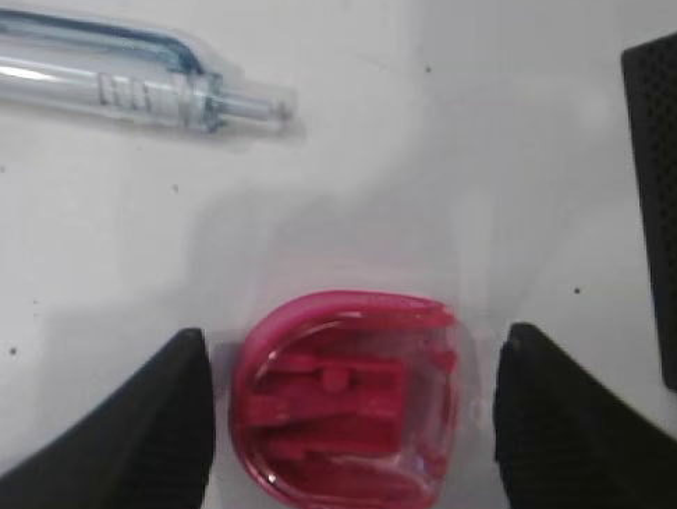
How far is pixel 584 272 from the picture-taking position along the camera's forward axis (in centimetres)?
13.8

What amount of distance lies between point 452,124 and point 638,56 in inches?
1.51

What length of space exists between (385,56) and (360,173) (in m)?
0.02

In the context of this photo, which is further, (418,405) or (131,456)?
(418,405)

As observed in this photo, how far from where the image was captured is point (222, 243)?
12.9 cm

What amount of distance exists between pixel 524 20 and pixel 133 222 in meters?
0.09

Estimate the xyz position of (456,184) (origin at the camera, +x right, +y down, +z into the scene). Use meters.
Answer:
(0.023, -0.014, 0.133)

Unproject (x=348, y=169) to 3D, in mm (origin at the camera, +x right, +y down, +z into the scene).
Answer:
(2, -16, 130)

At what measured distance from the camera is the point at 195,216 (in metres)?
0.13

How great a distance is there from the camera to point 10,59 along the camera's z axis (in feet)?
0.37

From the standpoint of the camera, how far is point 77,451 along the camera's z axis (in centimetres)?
8.3

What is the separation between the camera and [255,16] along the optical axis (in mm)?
125

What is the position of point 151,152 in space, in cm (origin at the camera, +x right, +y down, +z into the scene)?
(-3.4, -1.9, 12.5)

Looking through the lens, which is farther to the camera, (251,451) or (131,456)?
(251,451)

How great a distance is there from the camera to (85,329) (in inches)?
5.00

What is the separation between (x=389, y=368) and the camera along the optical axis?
12.1 centimetres

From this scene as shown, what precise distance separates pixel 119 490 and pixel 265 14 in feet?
0.28

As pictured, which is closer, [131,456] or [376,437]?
[131,456]

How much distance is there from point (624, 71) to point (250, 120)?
76 mm

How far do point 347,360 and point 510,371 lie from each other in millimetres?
28

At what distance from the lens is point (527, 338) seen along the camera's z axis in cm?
11.1
